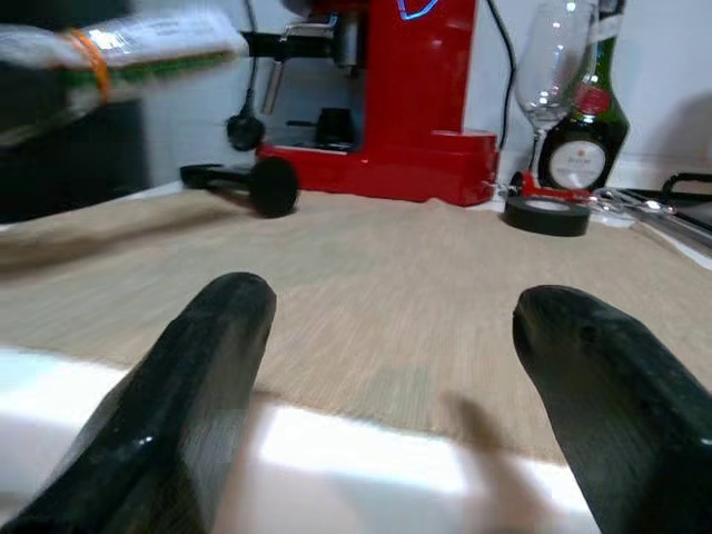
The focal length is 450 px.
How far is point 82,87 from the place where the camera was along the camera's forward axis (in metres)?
0.20

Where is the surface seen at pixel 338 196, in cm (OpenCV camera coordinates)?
(-1.8, -6.5, 45.0)

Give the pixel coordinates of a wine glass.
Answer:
(553, 77)

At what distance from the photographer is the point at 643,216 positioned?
44.1 centimetres

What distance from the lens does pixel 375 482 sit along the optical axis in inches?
4.59

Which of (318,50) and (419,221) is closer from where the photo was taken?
(419,221)

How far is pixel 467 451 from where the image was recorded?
0.409 feet

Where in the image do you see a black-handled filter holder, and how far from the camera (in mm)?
(239, 177), 378 mm

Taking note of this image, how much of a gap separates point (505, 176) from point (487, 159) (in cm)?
12.2

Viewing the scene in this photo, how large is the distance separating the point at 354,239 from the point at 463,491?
21.0 cm

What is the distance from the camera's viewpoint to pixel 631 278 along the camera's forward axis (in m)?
0.27

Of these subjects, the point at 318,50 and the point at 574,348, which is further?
the point at 318,50

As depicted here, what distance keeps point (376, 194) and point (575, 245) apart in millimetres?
195

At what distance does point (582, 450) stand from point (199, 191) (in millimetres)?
403

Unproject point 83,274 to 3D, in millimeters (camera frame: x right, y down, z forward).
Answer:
(-132, 6, 217)

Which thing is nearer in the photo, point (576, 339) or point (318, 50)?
point (576, 339)

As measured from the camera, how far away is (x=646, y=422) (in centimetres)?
6.0

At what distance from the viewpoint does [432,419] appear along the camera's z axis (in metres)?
0.14

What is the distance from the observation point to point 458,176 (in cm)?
44.0

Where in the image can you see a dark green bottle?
(584, 122)
